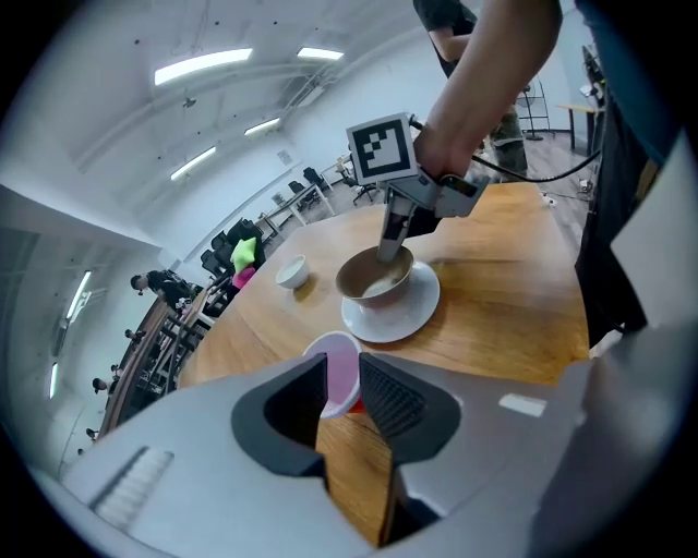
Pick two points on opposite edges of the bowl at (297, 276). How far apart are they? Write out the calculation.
Actual size ≈ 8.4 cm
Opposite edges: (280, 285), (306, 264)
Size in the image = √((306 − 280)² + (285 − 264)²) = 33 px
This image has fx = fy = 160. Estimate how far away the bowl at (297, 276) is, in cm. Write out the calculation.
Depth = focal length × actual size ÷ size in the image = 160 × 8.4 ÷ 33 = 40.7 cm
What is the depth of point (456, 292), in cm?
19.3
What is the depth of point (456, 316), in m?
0.173
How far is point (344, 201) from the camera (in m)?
3.777
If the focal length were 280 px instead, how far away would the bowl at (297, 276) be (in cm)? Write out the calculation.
Depth = focal length × actual size ÷ size in the image = 280 × 8.4 ÷ 33 = 71.3 cm
